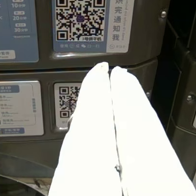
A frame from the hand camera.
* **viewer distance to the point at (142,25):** 41.5 centimetres.
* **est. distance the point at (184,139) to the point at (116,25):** 25.3 centimetres.
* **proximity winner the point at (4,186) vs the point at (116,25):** The point at (116,25).
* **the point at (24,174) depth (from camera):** 57.2 centimetres.
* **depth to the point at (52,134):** 50.5 centimetres.
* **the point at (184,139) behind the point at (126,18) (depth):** 15.3 centimetres.
